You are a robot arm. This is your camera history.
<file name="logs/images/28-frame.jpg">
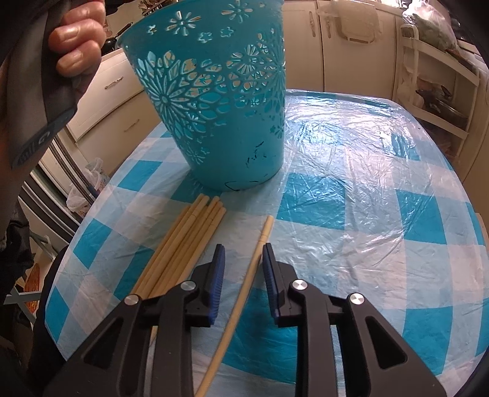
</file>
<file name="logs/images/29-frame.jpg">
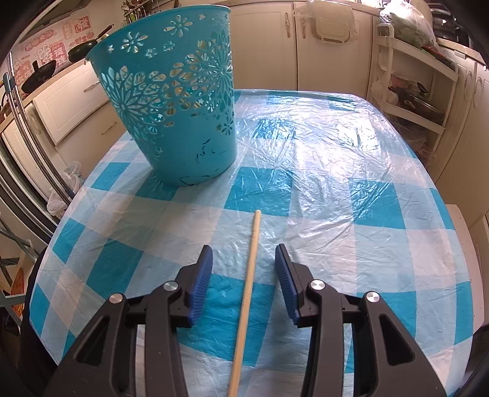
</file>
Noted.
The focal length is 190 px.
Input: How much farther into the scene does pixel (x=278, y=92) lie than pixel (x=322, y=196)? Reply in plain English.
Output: Pixel (x=278, y=92) is 0.158 m farther back.
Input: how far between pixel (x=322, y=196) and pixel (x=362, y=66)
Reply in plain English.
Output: Best guess: 0.899 m.
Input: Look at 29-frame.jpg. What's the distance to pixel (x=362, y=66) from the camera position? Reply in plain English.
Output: I'd estimate 0.564 m.
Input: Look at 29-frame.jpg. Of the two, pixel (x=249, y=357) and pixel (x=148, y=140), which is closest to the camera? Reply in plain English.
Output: Pixel (x=249, y=357), it seems.
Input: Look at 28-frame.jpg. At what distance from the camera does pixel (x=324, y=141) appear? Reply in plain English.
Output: About 0.197 m.
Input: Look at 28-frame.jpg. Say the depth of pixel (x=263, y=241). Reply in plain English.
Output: Somewhere near 0.135 m.
